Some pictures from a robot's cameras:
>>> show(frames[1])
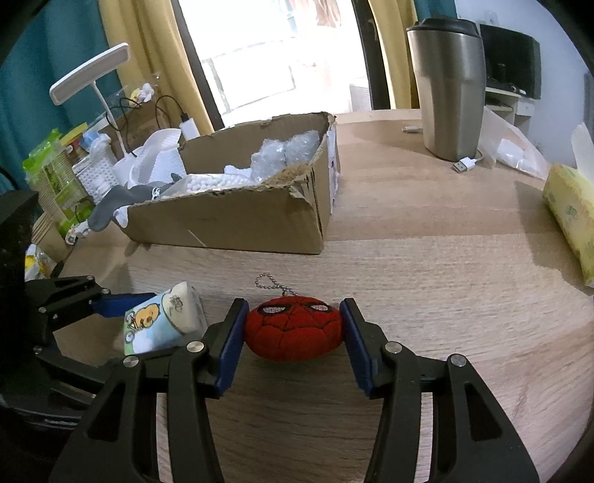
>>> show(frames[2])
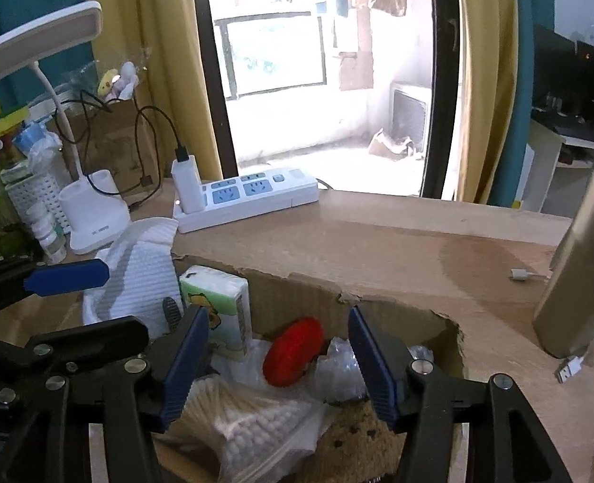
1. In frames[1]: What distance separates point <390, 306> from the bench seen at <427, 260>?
About 0.045 m.
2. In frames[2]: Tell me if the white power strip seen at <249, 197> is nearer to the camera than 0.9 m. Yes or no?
Yes.
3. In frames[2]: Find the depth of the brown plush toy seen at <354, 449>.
0.123 m.
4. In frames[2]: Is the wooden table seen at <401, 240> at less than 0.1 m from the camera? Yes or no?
No.
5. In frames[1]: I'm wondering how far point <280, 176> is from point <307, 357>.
Roughly 0.129 m.
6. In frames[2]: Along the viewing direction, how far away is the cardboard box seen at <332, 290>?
Maybe 0.174 m.
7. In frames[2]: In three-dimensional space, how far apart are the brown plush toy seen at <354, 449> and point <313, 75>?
Estimated: 2.352 m.
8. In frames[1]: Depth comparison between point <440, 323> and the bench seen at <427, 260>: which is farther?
The bench seen at <427, 260> is the more distant one.
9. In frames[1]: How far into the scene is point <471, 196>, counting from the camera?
0.164 m.
